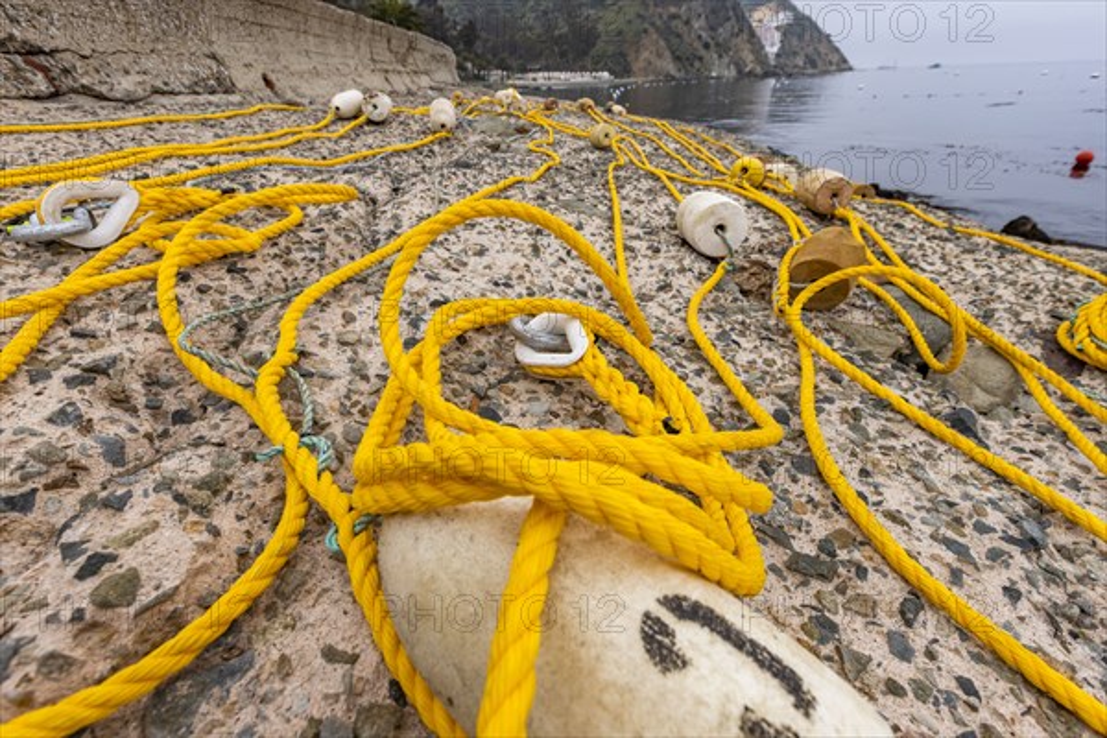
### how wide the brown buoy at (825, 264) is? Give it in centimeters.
Around 15.0 cm, I'd say.

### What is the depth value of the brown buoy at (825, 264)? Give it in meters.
1.081 m from the camera.

